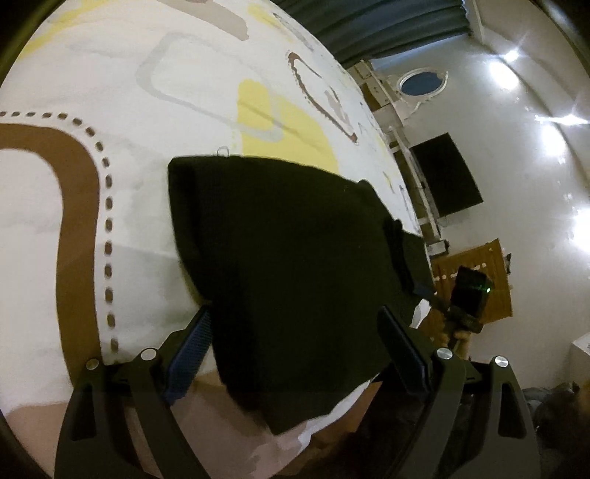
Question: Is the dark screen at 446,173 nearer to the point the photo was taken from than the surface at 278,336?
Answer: no

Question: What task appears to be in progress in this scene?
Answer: A dark piece of fabric on a bed appears to be being handled, possibly folded, with grippers.

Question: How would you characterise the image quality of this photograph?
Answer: Strongly distorted by a wide-angle lens, with dim foreground and bright lights

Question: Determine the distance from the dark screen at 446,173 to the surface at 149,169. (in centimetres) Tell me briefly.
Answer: It's about 247.5 cm.

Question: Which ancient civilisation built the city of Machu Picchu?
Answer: The Inca

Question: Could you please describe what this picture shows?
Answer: A wide-angle view from a gripper shows a dark piece of fabric lying on a white bedsheet with brown and yellow patterns, with a wall, a dark screen and bright lights in the background.

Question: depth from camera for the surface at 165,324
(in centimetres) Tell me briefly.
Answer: Around 8.3 cm.

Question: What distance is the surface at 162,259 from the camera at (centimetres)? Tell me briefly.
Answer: The camera is 9.1 cm from the surface at 162,259.

